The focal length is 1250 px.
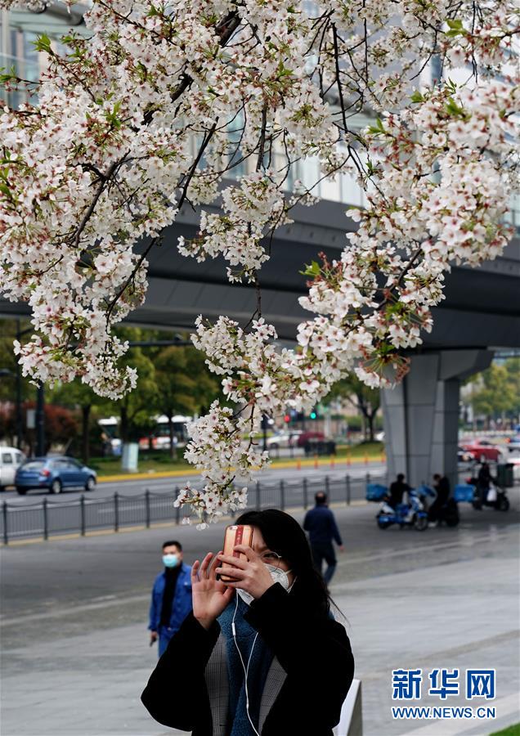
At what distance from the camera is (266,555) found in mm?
3957

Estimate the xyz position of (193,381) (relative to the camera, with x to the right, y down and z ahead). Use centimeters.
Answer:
(-372, 75, 6988)

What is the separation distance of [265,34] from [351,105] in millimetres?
1091

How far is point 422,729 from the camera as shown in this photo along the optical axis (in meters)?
10.5

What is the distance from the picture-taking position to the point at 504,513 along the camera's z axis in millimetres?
38844

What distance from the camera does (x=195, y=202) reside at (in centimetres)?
695

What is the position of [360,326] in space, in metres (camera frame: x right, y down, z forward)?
(0.35, -0.14, 4.30)

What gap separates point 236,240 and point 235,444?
138 cm

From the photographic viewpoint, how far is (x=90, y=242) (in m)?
5.71

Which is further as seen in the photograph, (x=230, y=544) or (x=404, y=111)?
(x=404, y=111)

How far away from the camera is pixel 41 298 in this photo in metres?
5.22

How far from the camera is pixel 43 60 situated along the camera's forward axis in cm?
1897

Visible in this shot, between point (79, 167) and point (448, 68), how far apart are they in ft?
9.03

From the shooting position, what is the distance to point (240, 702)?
3834 mm

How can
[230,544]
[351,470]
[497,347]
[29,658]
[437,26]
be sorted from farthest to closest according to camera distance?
[351,470] → [497,347] → [29,658] → [437,26] → [230,544]

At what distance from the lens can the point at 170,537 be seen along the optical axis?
32.1m

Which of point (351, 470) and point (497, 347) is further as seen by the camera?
point (351, 470)

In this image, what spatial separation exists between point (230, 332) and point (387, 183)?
1.29 meters

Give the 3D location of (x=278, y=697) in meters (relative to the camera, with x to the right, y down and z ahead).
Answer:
(0.06, 1.00, 3.79)

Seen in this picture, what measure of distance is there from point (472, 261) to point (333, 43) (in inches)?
116

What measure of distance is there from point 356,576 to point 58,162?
18.9 meters

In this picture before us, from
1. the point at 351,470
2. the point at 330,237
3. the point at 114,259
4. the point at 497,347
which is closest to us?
the point at 114,259
